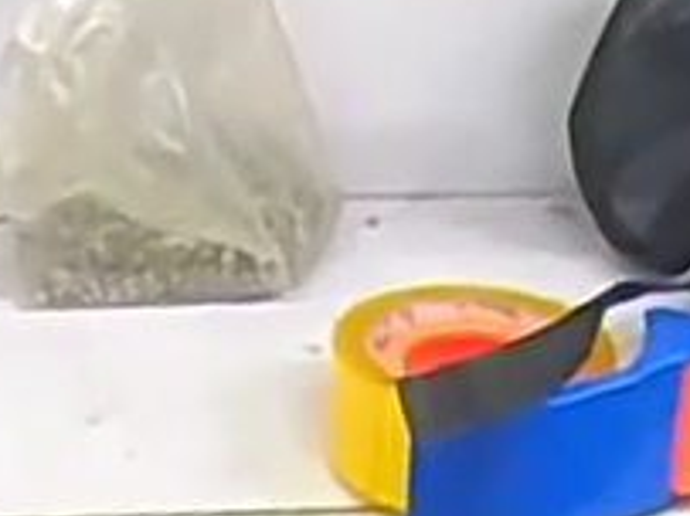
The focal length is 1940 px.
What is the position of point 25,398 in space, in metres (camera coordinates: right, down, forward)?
(-0.125, 0.055, 0.758)

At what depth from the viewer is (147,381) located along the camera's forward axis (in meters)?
0.770

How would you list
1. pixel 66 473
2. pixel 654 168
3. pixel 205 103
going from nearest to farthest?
1. pixel 66 473
2. pixel 205 103
3. pixel 654 168

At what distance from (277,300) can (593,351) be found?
164 millimetres

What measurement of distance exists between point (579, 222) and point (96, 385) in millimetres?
262

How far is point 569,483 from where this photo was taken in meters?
0.691

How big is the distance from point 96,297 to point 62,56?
0.391ft

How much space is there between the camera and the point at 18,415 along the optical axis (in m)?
0.749

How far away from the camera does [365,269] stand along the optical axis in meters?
0.861

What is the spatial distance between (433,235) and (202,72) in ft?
0.498

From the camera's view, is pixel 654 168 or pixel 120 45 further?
pixel 654 168

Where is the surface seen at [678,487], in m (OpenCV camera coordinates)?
(0.124, 0.086, 0.725)

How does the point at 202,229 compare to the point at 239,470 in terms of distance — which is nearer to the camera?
the point at 239,470

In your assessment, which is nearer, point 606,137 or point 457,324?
point 457,324

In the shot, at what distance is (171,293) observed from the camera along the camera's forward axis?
32.50 inches

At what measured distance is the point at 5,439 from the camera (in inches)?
28.92

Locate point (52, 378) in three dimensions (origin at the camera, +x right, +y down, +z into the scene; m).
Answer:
(-0.116, 0.048, 0.768)

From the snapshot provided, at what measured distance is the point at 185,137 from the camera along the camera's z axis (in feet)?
2.611

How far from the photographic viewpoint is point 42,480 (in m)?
0.713

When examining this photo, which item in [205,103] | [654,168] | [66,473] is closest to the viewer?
[66,473]

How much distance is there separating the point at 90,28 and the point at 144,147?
5.4cm

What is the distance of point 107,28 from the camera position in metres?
0.749

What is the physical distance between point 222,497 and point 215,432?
3.9 cm
